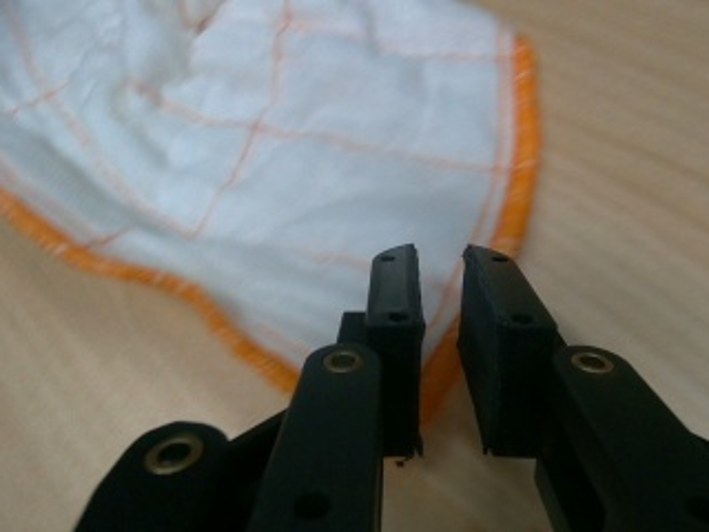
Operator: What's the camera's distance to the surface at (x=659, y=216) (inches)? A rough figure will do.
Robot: Around 5 inches.
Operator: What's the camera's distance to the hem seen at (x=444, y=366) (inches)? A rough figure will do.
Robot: Around 4 inches.
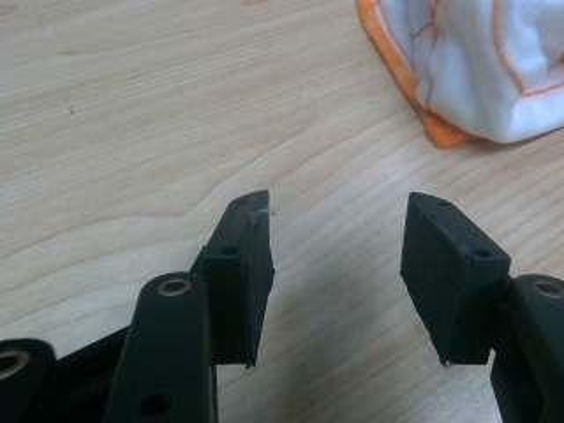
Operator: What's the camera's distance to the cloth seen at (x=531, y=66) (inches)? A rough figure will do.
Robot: Around 5 inches.
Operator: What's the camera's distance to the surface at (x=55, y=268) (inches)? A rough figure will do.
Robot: Around 5 inches.
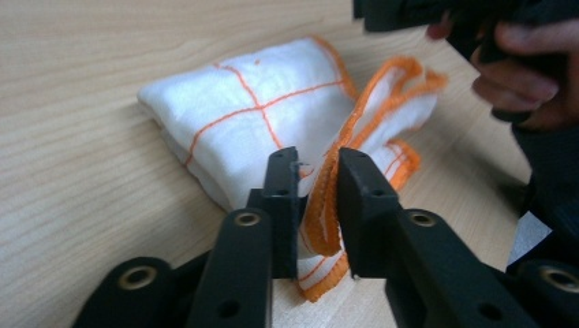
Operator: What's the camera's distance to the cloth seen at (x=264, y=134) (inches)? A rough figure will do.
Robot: Around 6 inches.
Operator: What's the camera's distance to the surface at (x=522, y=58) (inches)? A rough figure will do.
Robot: Around 7 inches.
